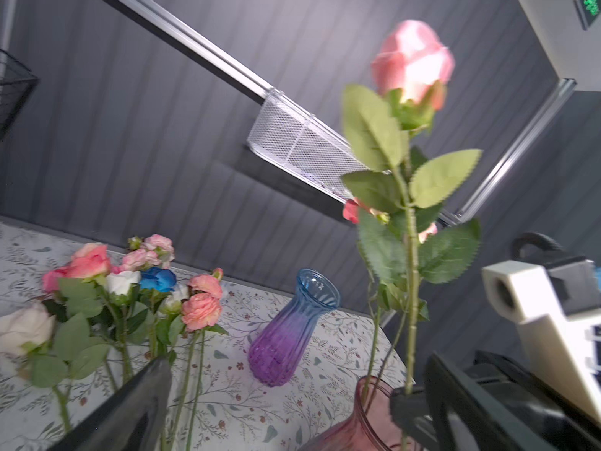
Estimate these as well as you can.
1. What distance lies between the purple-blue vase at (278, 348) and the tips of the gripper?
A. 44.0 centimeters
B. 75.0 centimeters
A
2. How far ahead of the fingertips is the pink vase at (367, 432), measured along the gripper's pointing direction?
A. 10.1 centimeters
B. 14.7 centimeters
A
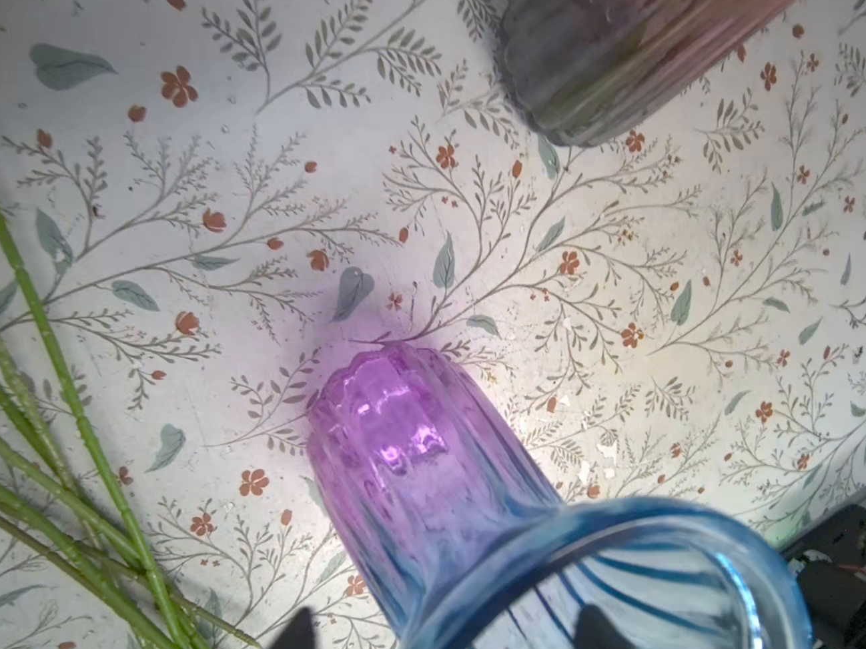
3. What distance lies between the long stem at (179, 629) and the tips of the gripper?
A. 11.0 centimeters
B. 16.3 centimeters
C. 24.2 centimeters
C
